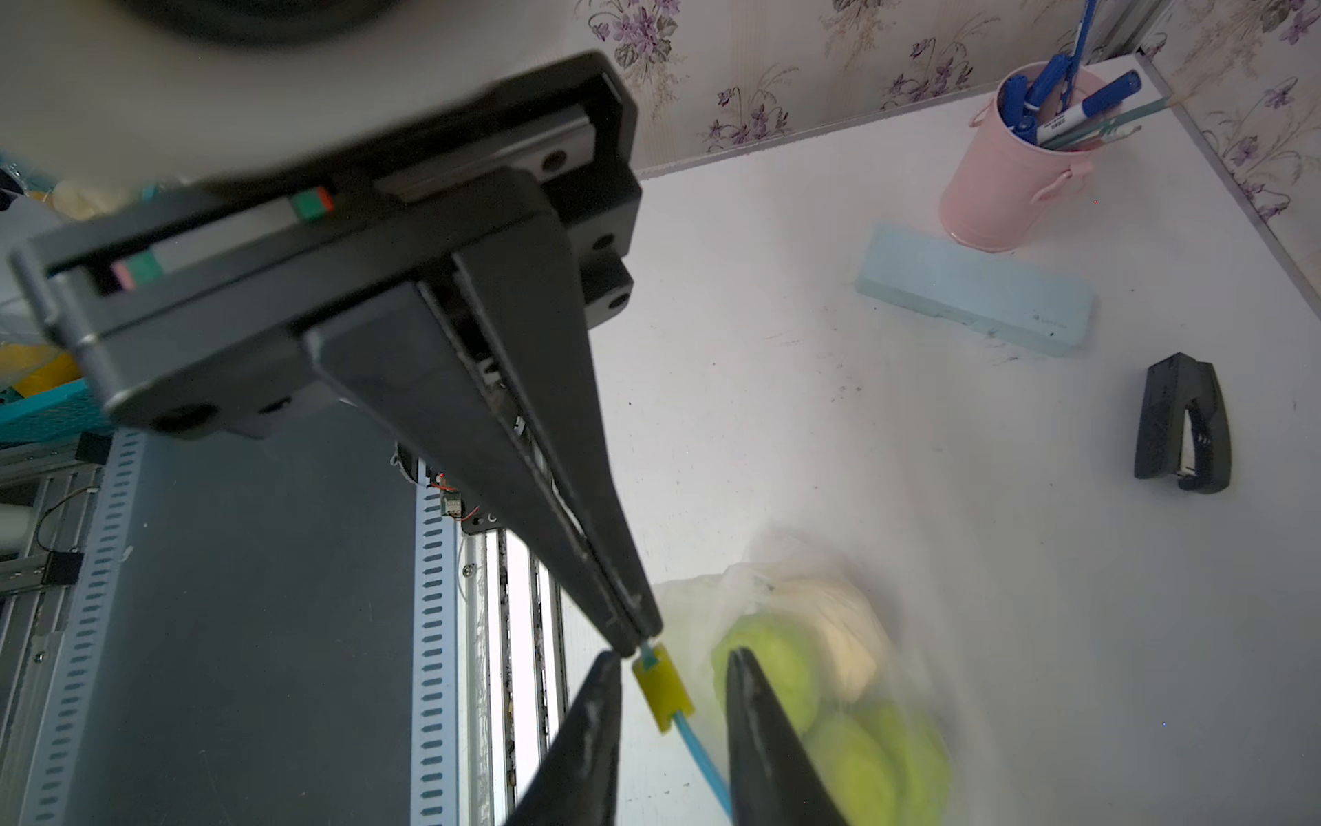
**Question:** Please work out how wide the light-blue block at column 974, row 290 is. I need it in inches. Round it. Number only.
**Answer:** 3

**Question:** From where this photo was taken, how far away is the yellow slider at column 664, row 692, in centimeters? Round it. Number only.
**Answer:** 11

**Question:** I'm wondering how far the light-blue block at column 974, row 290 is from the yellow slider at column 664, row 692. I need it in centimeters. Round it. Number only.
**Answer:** 47

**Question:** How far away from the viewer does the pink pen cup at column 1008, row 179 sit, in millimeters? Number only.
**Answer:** 401

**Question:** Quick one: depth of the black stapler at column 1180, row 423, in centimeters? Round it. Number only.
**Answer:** 37

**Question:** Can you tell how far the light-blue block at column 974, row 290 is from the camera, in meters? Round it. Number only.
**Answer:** 0.44

